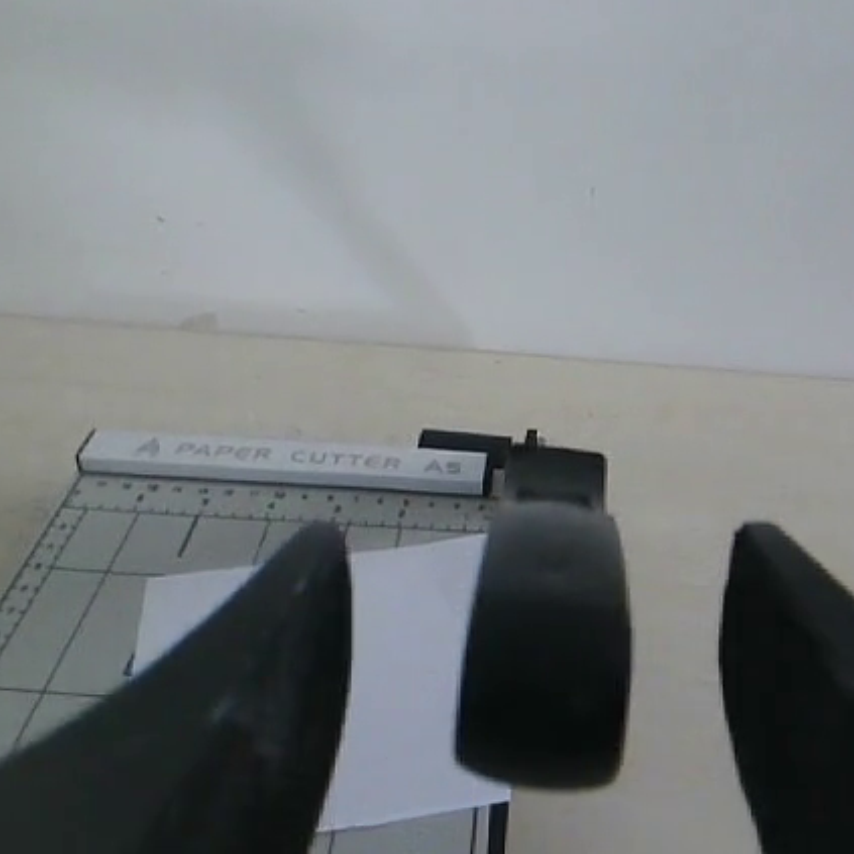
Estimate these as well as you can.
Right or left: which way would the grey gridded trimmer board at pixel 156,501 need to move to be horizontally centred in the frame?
right
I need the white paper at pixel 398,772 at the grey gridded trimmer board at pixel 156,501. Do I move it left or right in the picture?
left
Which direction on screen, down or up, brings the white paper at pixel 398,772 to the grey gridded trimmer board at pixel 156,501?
up
